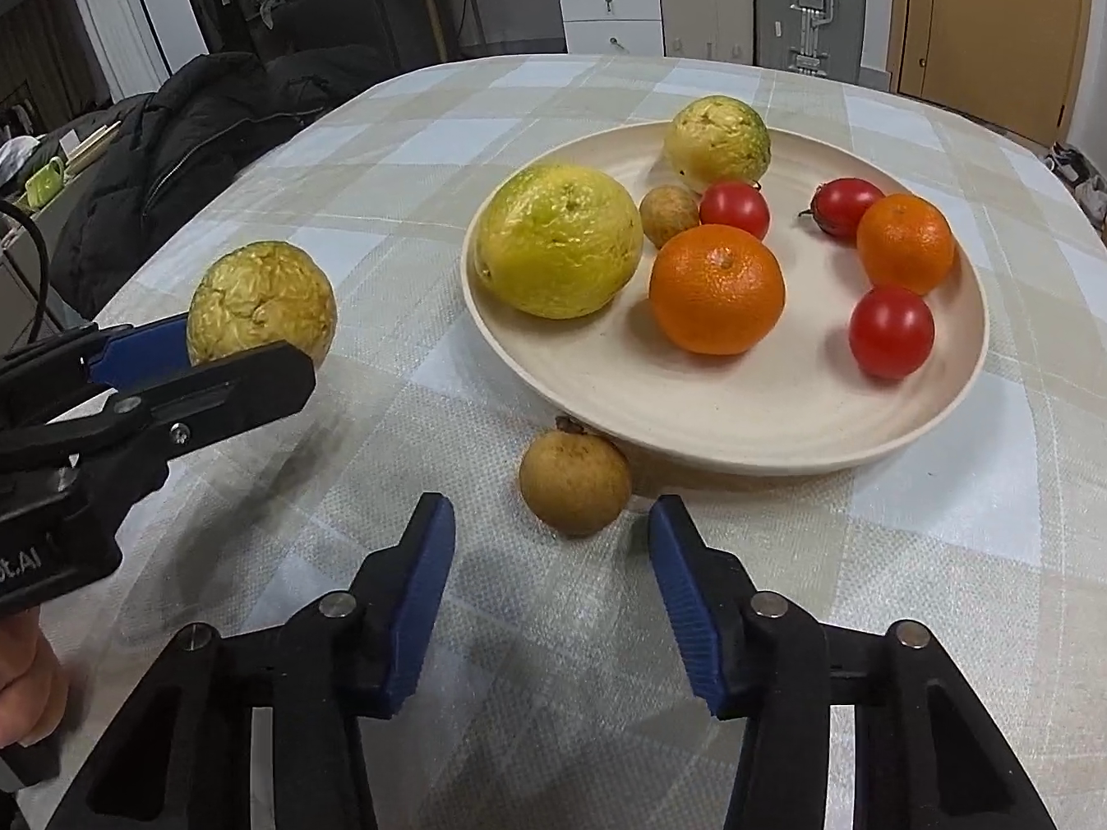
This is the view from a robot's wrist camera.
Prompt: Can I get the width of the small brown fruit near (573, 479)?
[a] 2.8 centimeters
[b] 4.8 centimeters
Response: [a] 2.8 centimeters

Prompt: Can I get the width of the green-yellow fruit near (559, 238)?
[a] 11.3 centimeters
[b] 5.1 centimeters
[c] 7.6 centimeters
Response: [b] 5.1 centimeters

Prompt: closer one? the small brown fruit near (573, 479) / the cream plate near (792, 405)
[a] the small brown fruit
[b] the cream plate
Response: [a] the small brown fruit

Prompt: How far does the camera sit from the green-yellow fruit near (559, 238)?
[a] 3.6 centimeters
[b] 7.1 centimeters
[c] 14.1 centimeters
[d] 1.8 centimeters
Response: [c] 14.1 centimeters

